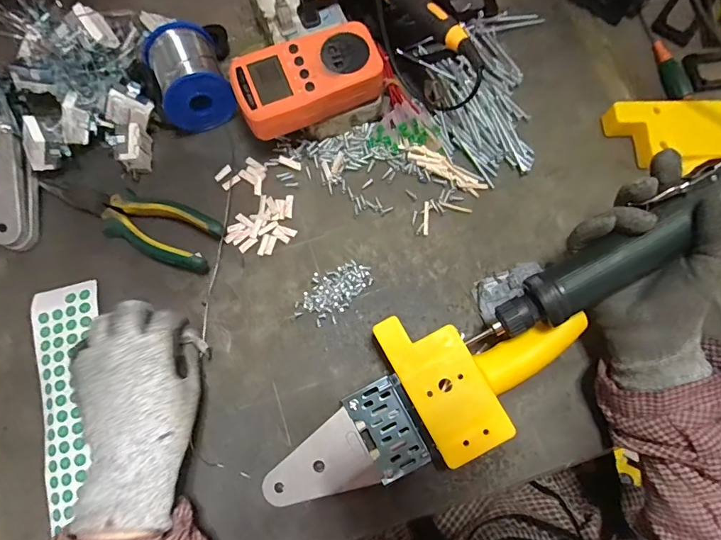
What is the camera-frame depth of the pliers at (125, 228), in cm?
40.2
